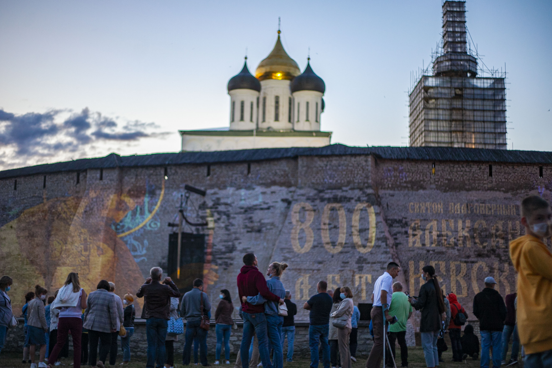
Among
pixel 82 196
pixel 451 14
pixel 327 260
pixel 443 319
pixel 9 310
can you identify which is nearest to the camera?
pixel 9 310

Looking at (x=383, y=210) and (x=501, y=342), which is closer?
(x=501, y=342)

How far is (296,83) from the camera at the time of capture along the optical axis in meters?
35.7

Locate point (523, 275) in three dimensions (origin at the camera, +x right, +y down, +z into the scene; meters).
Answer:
(1.50, 0.55, 3.59)

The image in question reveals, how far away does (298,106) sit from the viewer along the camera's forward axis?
36117mm

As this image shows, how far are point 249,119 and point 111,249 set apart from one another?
18379 millimetres

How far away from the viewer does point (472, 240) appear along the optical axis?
17783 mm

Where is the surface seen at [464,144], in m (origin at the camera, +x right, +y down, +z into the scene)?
(12.95, -2.75, 40.89)

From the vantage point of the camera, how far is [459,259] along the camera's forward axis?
17.6 m

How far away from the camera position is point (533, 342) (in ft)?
11.3

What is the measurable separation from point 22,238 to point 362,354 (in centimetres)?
1592

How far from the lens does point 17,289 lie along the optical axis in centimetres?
2112

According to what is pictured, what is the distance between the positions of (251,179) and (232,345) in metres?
9.57

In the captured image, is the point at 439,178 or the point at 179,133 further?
the point at 179,133

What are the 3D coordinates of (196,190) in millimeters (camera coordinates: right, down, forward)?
(-2566, 217, 19134)

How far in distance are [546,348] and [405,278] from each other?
14.4 metres

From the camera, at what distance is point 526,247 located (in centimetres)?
356

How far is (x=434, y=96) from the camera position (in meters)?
41.3

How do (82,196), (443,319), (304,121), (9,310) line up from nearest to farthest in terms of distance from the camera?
(9,310), (443,319), (82,196), (304,121)

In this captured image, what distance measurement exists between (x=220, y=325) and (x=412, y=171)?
35.2 feet

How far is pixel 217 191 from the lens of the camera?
1963 cm

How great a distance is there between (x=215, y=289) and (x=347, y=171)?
553 cm

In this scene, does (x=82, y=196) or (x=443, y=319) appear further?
(x=82, y=196)
